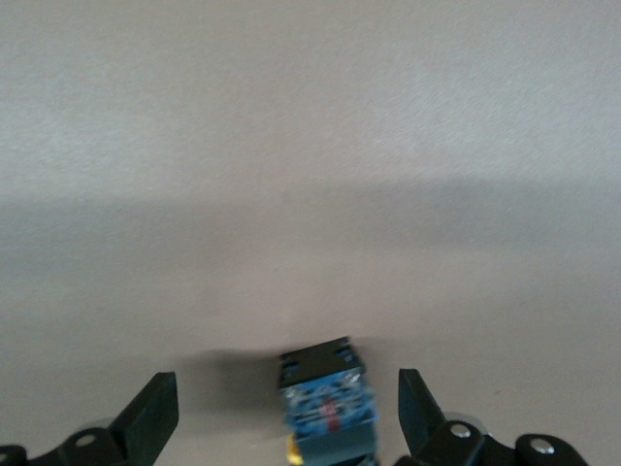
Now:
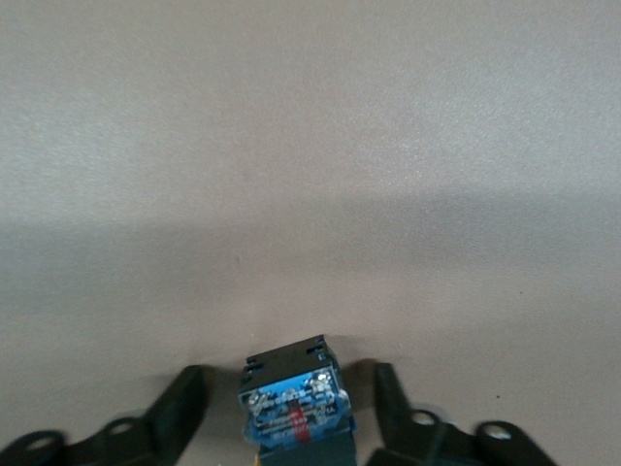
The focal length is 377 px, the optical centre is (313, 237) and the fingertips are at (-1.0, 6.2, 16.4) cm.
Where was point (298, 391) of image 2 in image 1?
[330, 387]
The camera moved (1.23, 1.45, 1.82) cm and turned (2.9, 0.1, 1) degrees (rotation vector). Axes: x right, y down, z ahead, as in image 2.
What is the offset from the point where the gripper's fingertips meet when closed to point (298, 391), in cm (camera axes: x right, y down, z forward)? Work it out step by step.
Match in image 1: (330, 387)
Lens distortion: small
Without the rotation = (330, 387) rotated by (-2.9, -0.1, -1) degrees = (333, 409)
Disparity in x = 333 - 298 = 35 px
Pixels from centre = 333 - 313 = 20 px
Depth = (focal length · move right - pixels from centre · move ahead) / disparity = (377 · 1.23 - 20 · 1.82) / 35 = (463.71 - 36.4) / 35 = 427.31 / 35 = 12.2 cm
Right of the camera = (x - centre x) · depth / focal length = (298 - 313) · 12.2 / 377 = -0.5 cm
Down from the camera = (y - centre y) · depth / focal length = (391 - 237) · 12.2 / 377 = 5.0 cm
From the fingertips = (right, down, depth) - fingertips = (-0.5, 5.0, 12.2) - (-1.0, 6.2, 16.4) = (0.5, -1.2, -4.2) cm
Between the fingers? maybe
